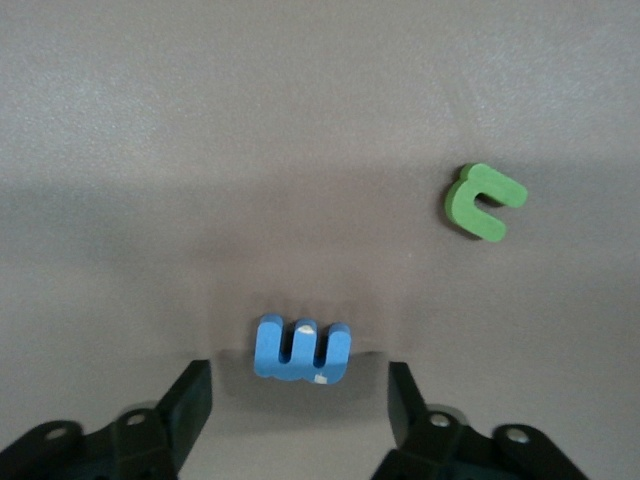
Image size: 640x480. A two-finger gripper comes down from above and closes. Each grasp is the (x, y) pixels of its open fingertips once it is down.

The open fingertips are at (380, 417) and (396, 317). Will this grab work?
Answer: No

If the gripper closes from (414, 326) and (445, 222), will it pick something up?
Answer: No

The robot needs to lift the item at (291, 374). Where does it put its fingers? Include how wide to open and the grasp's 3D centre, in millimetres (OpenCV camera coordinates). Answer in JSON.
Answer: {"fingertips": [[295, 396], [309, 294]], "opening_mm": 45, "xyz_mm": [-8, 41, 155]}

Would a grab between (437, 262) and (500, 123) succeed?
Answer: Yes

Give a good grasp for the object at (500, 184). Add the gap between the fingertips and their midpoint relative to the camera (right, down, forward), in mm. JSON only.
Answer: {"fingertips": [[411, 189], [545, 211]], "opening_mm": 52, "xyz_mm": [58, -16, 143]}

